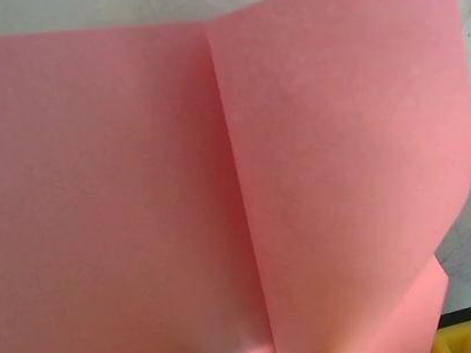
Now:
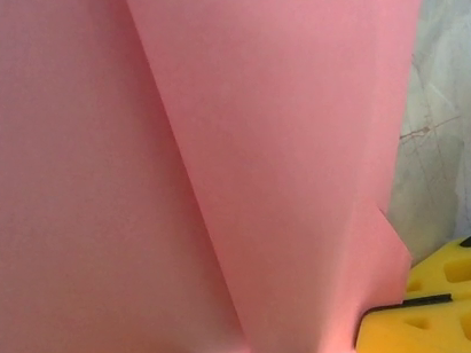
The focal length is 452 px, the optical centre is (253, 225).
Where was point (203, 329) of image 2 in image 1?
[241, 333]
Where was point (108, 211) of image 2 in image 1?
[170, 226]
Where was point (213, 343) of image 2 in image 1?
[249, 346]
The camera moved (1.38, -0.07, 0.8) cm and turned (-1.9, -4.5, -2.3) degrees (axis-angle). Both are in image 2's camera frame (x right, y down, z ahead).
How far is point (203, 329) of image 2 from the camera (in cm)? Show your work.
Match in image 1: (241, 333)
Lens distortion: small
With the camera's turn undone = (241, 333) rotated by (1.9, 4.5, 2.3) degrees = (272, 317)
Disparity in x = 272 - 203 = 69 px
Pixels from centre = 272 - 253 = 19 px
Depth = (focal length × move right - pixels from centre × move ahead) / disparity = (452 × 1.38 - 19 × 0.8) / 69 = (623.76 - 15.2) / 69 = 608.56 / 69 = 8.8 cm
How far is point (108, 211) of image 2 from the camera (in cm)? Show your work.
Match in image 1: (170, 226)
Lens distortion: small
With the camera's turn undone = (170, 226) rotated by (1.9, 4.5, 2.3) degrees = (207, 208)
Disparity in x = 207 - 108 = 99 px
Pixels from centre = 207 - 253 = -46 px
Depth = (focal length × move right - pixels from centre × move ahead) / disparity = (452 × 1.38 - (-46) × 0.8) / 99 = (623.76 - (-36.8)) / 99 = 660.56 / 99 = 6.7 cm
